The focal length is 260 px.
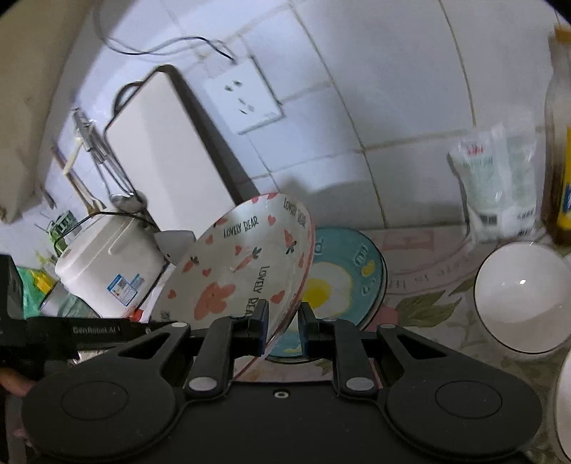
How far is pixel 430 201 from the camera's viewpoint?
1.066ft

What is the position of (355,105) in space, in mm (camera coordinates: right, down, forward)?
(89, -170, 277)

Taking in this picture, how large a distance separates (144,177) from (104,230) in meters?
0.151

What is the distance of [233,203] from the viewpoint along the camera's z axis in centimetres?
41.6

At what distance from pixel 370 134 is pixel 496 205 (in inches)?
7.00

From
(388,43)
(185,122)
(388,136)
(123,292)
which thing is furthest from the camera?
(123,292)

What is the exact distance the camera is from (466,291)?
0.794ft

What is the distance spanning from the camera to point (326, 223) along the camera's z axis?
437 mm

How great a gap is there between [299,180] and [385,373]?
1.155 ft

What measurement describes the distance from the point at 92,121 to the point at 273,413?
27.08 inches

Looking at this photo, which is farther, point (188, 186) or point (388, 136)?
point (188, 186)

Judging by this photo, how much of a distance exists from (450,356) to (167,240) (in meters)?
0.598

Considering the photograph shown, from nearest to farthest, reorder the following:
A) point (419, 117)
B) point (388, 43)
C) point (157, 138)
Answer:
1. point (388, 43)
2. point (419, 117)
3. point (157, 138)

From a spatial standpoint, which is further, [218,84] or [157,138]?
[157,138]

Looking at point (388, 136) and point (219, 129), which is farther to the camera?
point (219, 129)

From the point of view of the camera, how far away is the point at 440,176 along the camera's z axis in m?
0.293

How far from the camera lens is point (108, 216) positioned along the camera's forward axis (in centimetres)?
51.7

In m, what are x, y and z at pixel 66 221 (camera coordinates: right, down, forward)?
(-0.993, -0.124, 0.940)

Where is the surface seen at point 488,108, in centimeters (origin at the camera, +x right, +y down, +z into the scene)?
(23.4, -15.7, 20.1)

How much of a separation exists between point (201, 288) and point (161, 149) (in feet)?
0.996

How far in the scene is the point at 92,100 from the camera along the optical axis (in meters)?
0.410

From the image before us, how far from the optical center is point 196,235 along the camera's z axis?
0.520m

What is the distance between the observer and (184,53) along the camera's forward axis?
290mm
